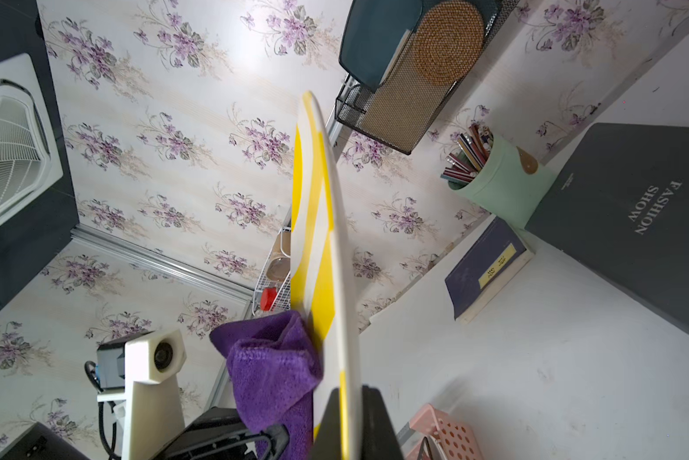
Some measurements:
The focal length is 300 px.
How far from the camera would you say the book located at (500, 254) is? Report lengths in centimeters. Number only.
55.7
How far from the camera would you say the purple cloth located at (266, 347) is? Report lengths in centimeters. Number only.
17.7
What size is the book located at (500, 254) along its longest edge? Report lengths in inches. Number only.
7.1
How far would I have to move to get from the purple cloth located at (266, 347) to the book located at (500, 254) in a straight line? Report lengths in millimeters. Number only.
507
